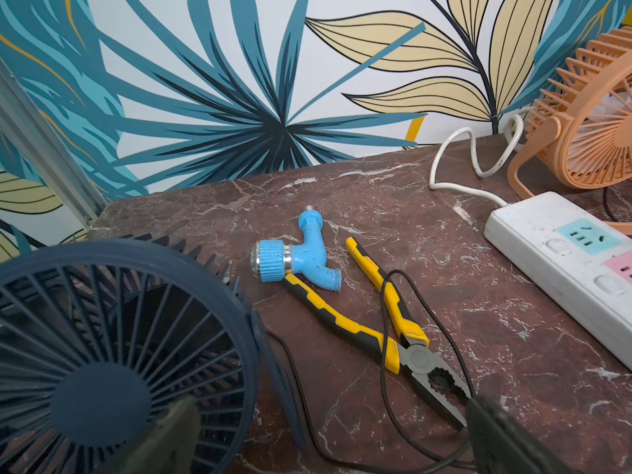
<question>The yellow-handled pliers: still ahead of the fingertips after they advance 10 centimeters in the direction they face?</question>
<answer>No</answer>
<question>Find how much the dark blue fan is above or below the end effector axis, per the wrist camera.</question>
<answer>You need 0.5 centimeters up.</answer>
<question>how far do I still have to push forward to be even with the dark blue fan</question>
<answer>Approximately 3.0 centimeters.</answer>
